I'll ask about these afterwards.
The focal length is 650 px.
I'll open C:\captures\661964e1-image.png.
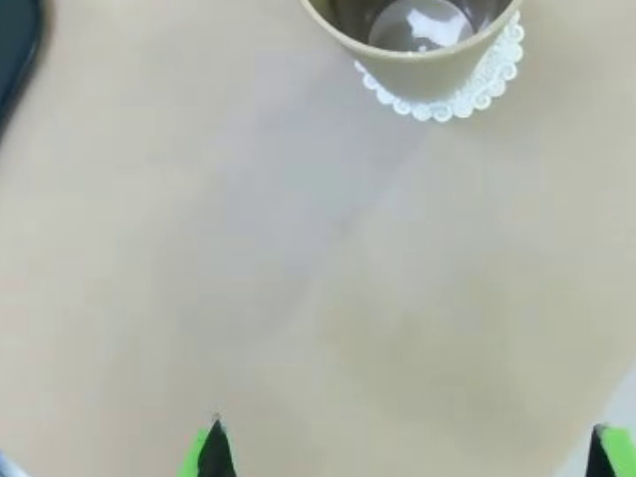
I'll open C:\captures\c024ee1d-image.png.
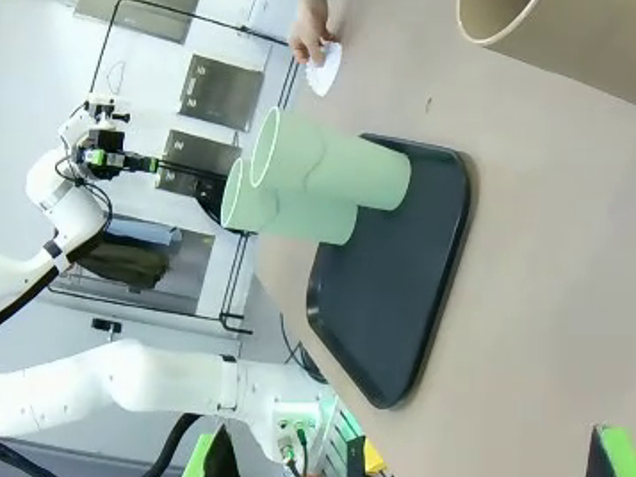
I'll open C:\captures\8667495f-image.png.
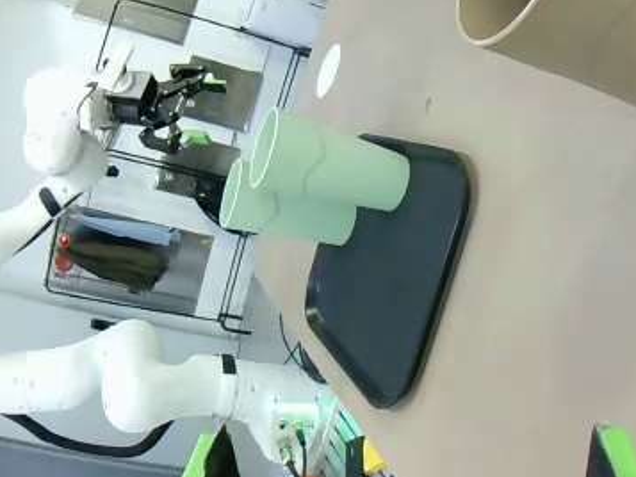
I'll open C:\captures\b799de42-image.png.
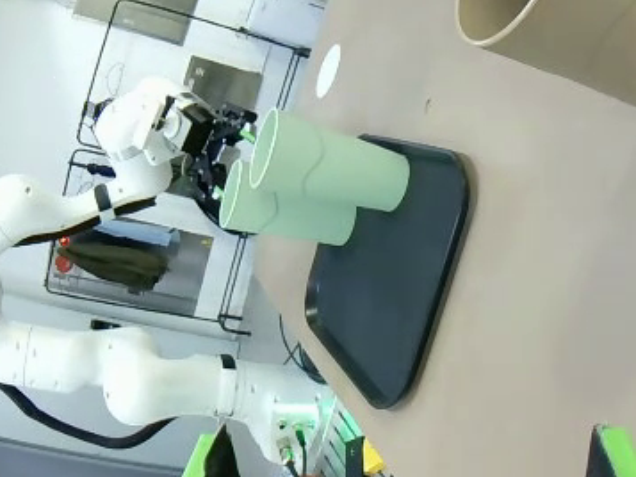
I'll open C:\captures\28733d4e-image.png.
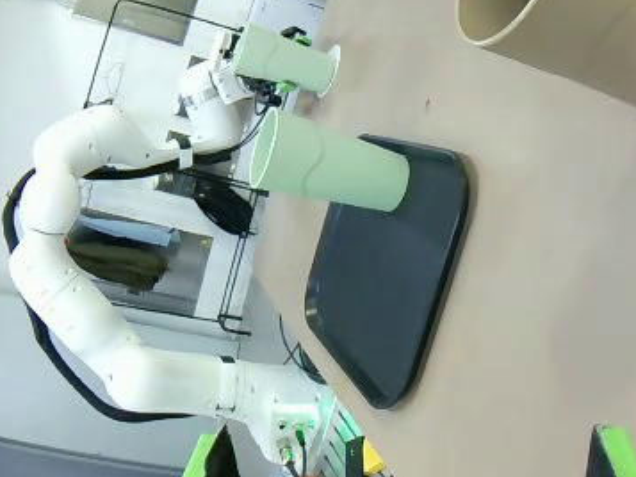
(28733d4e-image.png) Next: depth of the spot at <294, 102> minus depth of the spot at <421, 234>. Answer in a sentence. The additional distance from the camera to the spot at <294, 102>, beyond the spot at <421, 234>, is 62.8 cm.
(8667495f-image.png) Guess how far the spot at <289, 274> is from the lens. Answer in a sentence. The camera is separated from the spot at <289, 274> by 102.2 cm.
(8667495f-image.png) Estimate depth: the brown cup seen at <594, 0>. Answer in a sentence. The range from the camera to the brown cup seen at <594, 0> is 25.9 cm.
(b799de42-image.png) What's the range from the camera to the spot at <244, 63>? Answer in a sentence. Seen from the camera, the spot at <244, 63> lies at a depth of 436.6 cm.
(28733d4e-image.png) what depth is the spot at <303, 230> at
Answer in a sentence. The range from the camera to the spot at <303, 230> is 100.6 cm.
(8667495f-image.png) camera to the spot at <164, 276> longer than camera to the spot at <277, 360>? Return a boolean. True
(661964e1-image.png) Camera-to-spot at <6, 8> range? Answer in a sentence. The distance from the camera to the spot at <6, 8> is 40.4 cm.
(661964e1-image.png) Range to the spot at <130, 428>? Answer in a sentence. The distance between the lens and the spot at <130, 428> is 40.9 cm.
